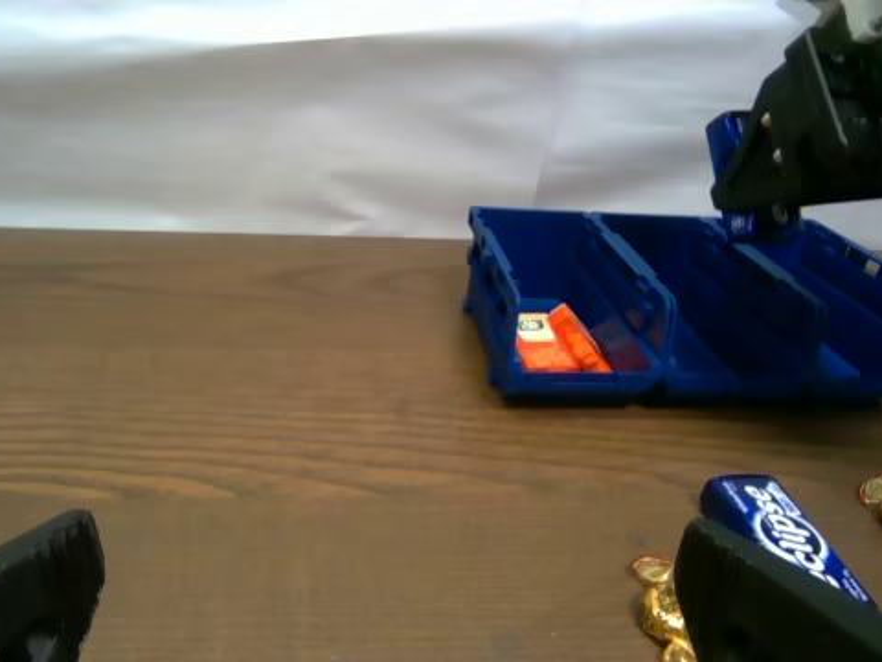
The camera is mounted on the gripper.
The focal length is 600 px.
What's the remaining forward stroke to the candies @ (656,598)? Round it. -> Looks like 13 centimeters.
